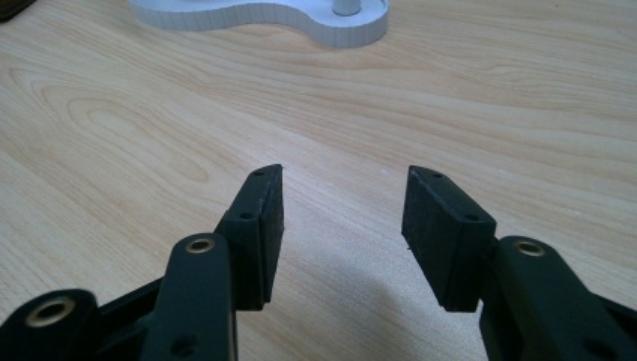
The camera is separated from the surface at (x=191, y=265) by 6.3 centimeters.
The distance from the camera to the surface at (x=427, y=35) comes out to 22.9 centimeters.
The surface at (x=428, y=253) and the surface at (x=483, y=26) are 21.3 centimeters apart.
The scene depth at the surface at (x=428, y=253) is 8.7 centimeters.
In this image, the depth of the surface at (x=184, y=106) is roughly 19.8 centimeters.
